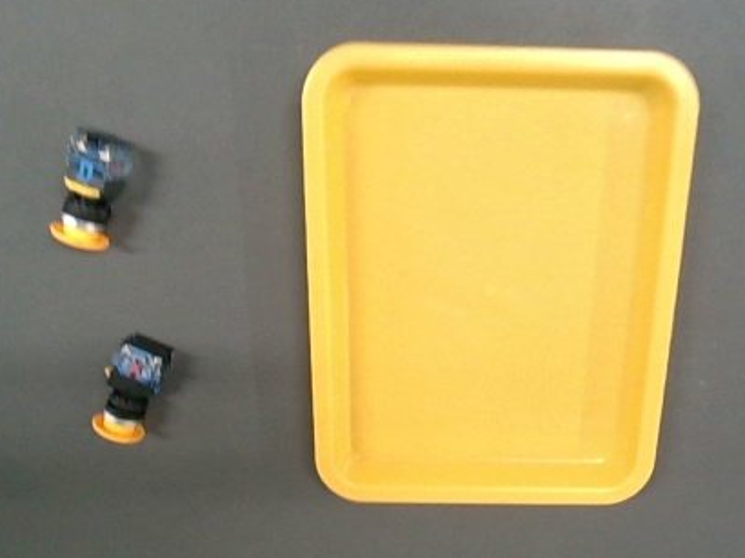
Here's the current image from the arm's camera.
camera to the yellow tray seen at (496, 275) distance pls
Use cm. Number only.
53.0
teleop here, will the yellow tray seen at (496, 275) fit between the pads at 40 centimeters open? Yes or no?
Yes
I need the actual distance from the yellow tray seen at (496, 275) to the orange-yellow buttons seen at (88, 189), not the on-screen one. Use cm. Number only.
29.4
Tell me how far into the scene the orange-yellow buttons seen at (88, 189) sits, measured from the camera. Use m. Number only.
0.479
